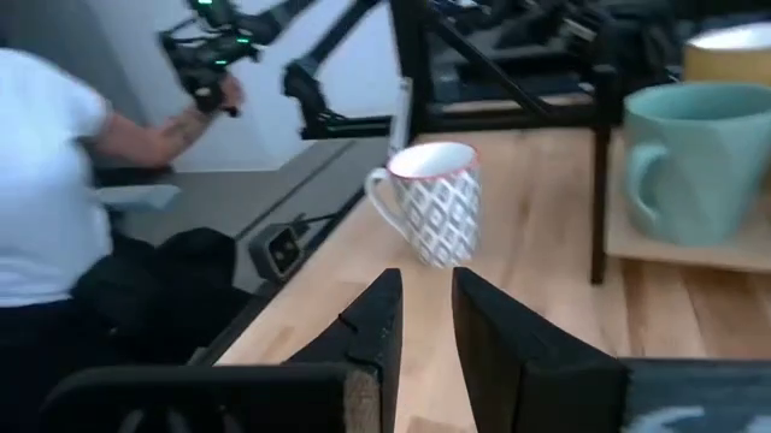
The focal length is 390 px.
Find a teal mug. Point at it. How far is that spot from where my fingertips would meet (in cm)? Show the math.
Where the fingertips would meet: pixel (430, 285), depth ≈ 10.9 cm
Teal mug: pixel (696, 124), depth ≈ 23.4 cm
Ahead = object depth - fingertip depth = 23.4 - 10.9 = 12.5 cm
Right of the fingertips ≈ 17.3 cm
Down from the fingertips ≈ -7.5 cm
Straight-line distance = √(ahead² + right² + down²) = √(12.5² + 17.3² + (-7.5)²) = 22.6 cm
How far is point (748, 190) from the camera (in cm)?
25.9
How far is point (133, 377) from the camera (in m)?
0.035
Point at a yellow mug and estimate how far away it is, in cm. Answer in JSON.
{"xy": [729, 52], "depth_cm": 27.4}
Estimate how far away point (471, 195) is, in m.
0.354
